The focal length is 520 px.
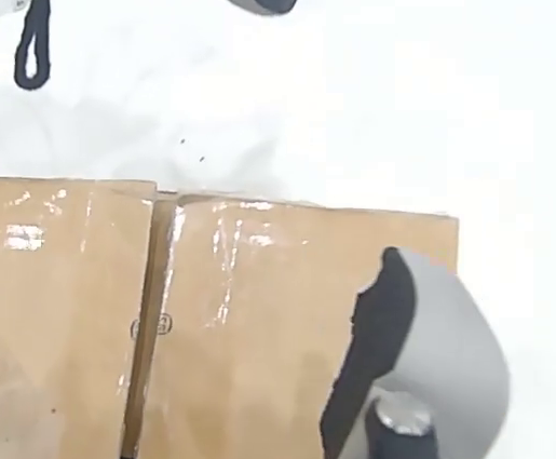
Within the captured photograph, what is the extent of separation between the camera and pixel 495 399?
0.268ft

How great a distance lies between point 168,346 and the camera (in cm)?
20.7

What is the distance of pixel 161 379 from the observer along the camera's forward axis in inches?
8.02

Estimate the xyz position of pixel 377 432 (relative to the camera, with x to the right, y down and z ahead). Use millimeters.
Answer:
(14, 29, 75)

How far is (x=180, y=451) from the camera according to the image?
196 mm

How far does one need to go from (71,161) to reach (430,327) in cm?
38.5

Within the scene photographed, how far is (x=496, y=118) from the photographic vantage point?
16.07 inches

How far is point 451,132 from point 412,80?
5.0 centimetres

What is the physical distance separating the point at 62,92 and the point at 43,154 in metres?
0.058

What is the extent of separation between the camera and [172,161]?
40.6cm

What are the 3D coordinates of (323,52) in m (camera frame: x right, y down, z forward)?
(0.031, -0.137, 0.429)

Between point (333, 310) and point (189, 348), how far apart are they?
0.197ft

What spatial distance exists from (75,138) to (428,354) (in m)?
0.396

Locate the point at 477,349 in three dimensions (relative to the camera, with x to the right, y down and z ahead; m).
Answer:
(0.030, 0.019, 0.084)

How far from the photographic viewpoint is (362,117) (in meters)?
0.412

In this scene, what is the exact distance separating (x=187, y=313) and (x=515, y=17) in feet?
1.189

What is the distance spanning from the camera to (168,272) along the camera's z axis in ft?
0.708

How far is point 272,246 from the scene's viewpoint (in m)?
0.217
